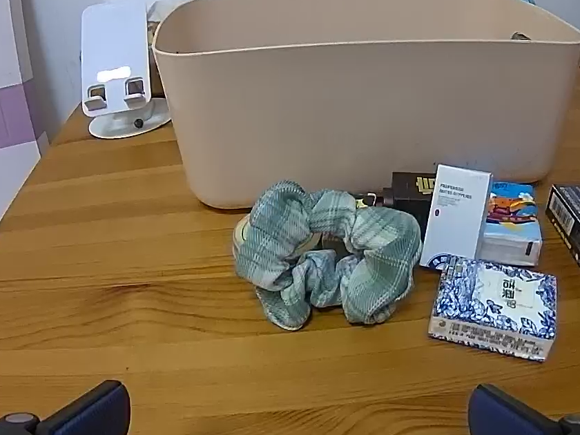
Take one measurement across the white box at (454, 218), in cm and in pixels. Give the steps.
True size ≈ 3.2 cm
Opposite edges: (429, 214), (484, 224)
Size in pixels = √((484 - 429)² + (224 - 214)²) = 56 px
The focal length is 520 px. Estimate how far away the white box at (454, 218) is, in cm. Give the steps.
Depth = focal length × true size / size in pixels = 520 × 3.2 / 56 = 29.7 cm
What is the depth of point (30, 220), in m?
0.375
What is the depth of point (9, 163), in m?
0.712
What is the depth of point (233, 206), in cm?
34.8
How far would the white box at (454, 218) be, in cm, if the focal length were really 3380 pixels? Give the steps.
Depth = focal length × true size / size in pixels = 3380 × 3.2 / 56 = 193.1 cm
